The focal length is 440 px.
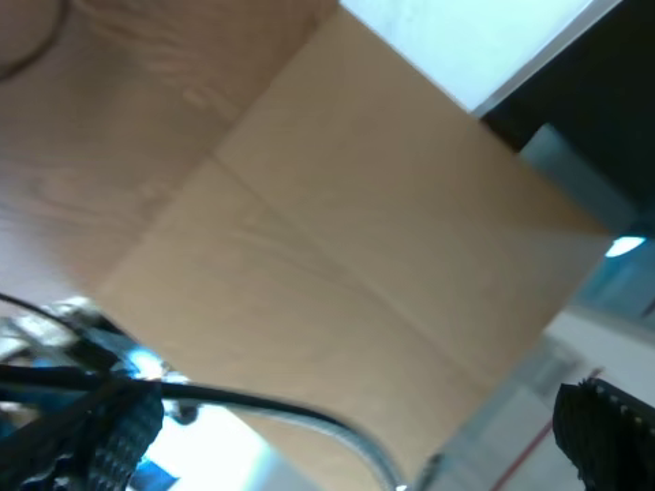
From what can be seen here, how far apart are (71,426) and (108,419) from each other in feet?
0.034

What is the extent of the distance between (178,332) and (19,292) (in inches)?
12.49

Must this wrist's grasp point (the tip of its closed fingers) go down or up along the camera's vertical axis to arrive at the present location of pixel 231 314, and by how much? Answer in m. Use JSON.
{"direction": "down", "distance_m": 0.112}

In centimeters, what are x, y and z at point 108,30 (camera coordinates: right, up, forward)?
(-22.2, 21.9, 46.6)

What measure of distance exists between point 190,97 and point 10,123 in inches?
11.32

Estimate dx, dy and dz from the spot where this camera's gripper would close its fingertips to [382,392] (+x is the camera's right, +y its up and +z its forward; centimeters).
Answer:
(11.4, -28.1, 85.1)

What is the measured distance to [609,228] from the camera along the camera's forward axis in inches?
35.96

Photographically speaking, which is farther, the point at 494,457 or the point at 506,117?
the point at 494,457

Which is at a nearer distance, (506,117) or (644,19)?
(644,19)

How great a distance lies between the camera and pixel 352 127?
92.7 centimetres

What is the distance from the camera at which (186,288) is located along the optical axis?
96.1 cm

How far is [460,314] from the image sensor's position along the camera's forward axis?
92.9cm

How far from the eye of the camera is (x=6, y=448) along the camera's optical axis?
66 mm

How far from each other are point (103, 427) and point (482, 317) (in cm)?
93.1

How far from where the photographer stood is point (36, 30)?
39.9 cm

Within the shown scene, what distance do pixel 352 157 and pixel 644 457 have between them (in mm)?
886

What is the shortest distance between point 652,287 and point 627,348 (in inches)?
18.99

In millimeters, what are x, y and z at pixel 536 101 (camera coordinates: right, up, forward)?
(401, 276, 817)

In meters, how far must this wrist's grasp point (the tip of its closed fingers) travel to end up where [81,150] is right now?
0.595

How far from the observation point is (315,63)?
0.926m

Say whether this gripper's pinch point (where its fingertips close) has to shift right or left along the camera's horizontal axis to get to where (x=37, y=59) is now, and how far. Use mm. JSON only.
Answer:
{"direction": "left", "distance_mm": 270}

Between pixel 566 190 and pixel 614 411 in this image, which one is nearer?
pixel 614 411

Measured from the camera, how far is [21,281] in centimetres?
69.5

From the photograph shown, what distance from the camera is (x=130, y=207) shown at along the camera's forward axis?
817 millimetres

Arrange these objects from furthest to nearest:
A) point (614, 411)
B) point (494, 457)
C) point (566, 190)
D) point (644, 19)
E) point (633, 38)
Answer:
point (494, 457)
point (566, 190)
point (633, 38)
point (644, 19)
point (614, 411)

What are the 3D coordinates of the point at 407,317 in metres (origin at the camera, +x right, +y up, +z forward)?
(0.171, -0.152, 0.934)

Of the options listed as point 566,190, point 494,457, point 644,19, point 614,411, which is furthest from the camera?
point 494,457
